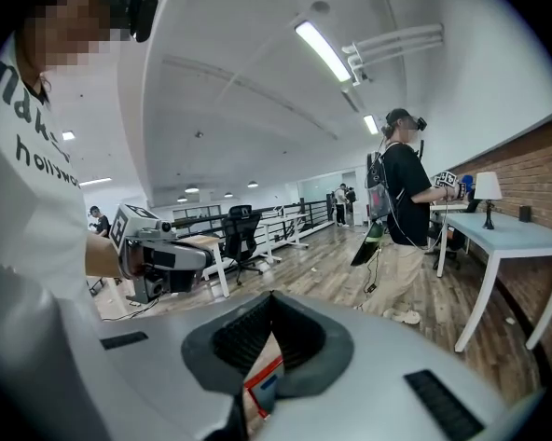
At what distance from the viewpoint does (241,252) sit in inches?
72.64

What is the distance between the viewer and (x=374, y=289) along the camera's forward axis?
1.31 meters

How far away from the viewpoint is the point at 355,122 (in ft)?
11.84

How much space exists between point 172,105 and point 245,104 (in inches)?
60.79

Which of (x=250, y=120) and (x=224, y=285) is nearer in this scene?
(x=224, y=285)

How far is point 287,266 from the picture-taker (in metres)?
2.34

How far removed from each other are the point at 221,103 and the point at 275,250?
345.8cm

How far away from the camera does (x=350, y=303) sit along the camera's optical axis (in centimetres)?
120.4

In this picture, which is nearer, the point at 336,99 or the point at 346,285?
the point at 346,285

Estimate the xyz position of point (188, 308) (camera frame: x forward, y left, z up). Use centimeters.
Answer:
(134.1, 102.6, -103.6)

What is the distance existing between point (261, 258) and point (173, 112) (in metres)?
3.63

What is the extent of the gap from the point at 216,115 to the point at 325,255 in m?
3.84

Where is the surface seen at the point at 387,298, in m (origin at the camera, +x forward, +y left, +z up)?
(1.108, -1.137, -0.790)

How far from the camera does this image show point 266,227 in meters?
2.61

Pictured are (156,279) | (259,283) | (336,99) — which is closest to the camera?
(156,279)

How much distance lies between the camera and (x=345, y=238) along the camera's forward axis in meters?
3.41

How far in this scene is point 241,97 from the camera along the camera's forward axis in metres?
2.32

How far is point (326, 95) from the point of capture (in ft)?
8.19

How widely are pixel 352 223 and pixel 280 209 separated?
120.29 inches

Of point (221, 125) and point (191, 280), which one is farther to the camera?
point (221, 125)

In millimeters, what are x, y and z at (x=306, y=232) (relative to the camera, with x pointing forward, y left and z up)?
(4345, -947, -379)

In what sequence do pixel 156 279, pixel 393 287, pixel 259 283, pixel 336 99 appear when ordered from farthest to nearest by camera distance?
1. pixel 336 99
2. pixel 259 283
3. pixel 393 287
4. pixel 156 279

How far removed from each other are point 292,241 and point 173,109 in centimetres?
412.2
